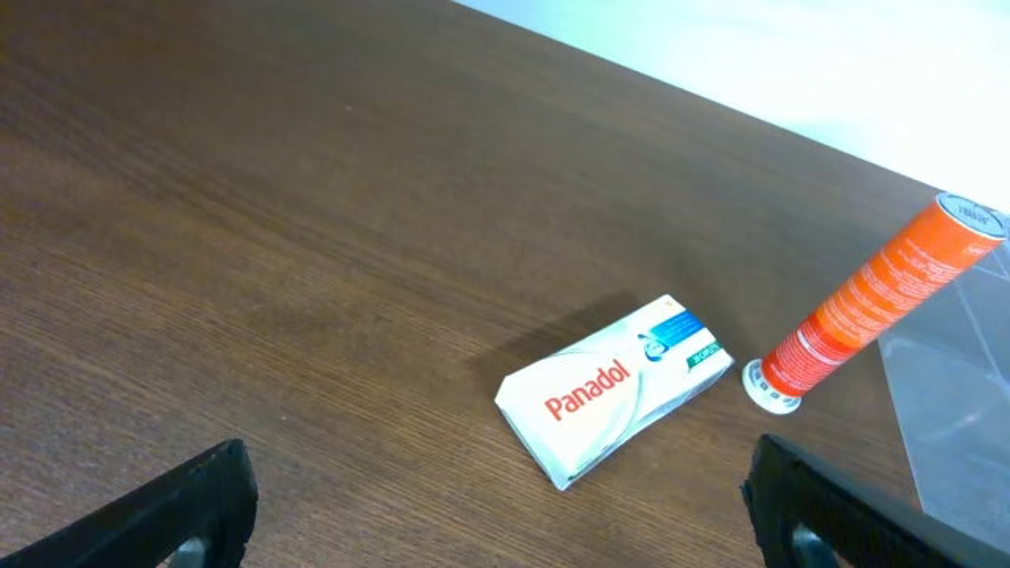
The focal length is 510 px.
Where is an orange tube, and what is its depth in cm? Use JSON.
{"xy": [955, 231], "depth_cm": 19.7}
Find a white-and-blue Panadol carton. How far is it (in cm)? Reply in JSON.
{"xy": [579, 401], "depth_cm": 23.0}
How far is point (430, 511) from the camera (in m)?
0.211
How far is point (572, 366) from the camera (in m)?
0.242
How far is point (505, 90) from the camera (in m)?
0.465
